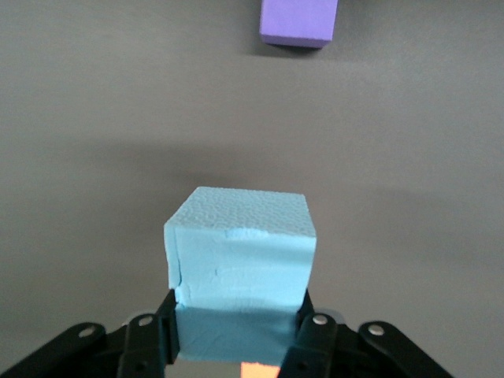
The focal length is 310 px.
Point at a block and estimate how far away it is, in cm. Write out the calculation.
Location: (291, 23)
Opposite edges: (261, 24), (334, 24)
Apparent size = 334 - 261 = 73 px
Actual size ≈ 6.2 cm
Distance = focal length * actual size / apparent size = 310 * 6.2 / 73 = 26.3 cm
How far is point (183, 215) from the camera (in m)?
0.126
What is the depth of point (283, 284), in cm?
11.9
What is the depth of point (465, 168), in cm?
33.5
